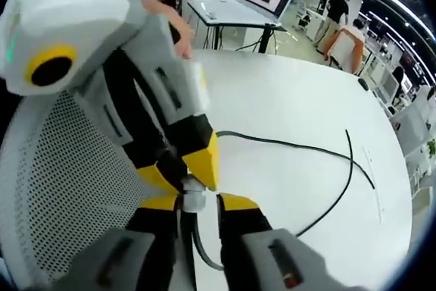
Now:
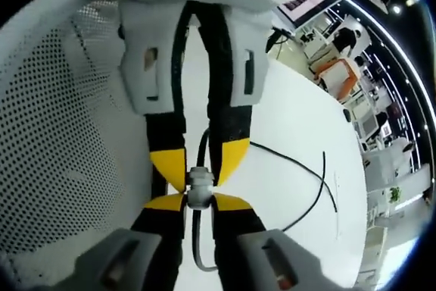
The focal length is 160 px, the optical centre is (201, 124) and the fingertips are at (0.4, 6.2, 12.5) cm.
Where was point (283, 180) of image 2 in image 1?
[306, 170]
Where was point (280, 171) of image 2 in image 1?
[300, 162]
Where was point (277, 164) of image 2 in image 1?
[296, 154]
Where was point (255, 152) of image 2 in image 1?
[271, 148]
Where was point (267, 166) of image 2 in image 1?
[285, 160]
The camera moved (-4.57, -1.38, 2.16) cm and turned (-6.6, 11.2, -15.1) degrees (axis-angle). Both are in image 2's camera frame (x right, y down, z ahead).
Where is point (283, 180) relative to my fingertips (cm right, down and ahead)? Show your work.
In image 1: (306, 170)
Lens distortion: too large to triangulate
Estimated depth: about 30.9 cm
Right of the camera: about 18.3 cm
Down from the camera: about 12.5 cm
Offset = (right, down, depth) - fingertips = (18.3, 12.5, 30.9) - (0.4, 6.2, 12.5) = (17.9, 6.3, 18.4) cm
Between the fingers? no
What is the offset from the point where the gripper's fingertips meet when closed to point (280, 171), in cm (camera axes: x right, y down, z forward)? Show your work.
In image 1: (300, 162)
Lens distortion: too large to triangulate
Estimated depth: about 31.8 cm
Right of the camera: about 17.7 cm
Down from the camera: about 10.5 cm
Offset = (right, down, depth) - fingertips = (17.7, 10.5, 31.8) - (0.4, 6.2, 12.5) = (17.3, 4.3, 19.3) cm
Between the fingers? no
